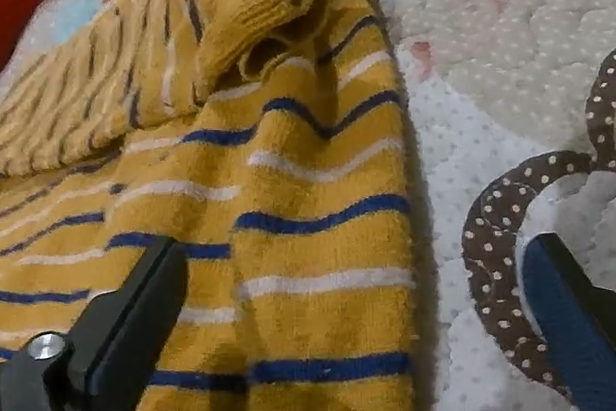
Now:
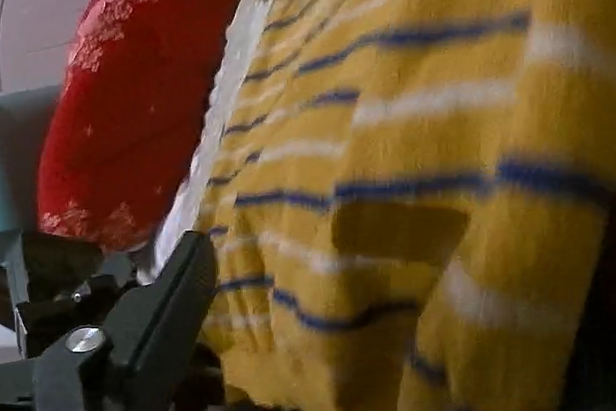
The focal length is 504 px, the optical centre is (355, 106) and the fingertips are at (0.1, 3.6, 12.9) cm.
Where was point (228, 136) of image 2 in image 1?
out of view
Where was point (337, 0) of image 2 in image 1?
[34, 230]
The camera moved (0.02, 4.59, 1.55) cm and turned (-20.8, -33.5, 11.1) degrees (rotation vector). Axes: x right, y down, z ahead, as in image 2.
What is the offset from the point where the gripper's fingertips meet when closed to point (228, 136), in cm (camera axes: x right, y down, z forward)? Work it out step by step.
In image 1: out of view, so can't triangulate
Depth ≈ 36.8 cm
Right of the camera ≈ -9.5 cm
Down from the camera ≈ 2.2 cm
From the fingertips = (right, down, depth) − fingertips = (-9.5, 2.2, 36.8) − (0.1, 3.6, 12.9) = (-9.6, -1.4, 23.9) cm
Would closing now pinch that exact spot? no
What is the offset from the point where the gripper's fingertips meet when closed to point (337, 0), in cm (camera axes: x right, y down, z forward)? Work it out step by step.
In image 1: (34, 230)
Lens distortion: too large to triangulate
Depth ≈ 27.5 cm
Right of the camera = (x − centre x) × depth ÷ focal length = (337 − 355) × 27.5 ÷ 504 = -1.0 cm
Down from the camera = (y − centre y) × depth ÷ focal length = (0 − 106) × 27.5 ÷ 504 = -5.8 cm
From the fingertips = (right, down, depth) − fingertips = (-1.0, -5.8, 27.5) − (0.1, 3.6, 12.9) = (-1.1, -9.4, 14.6) cm
Would closing now pinch that exact spot? no
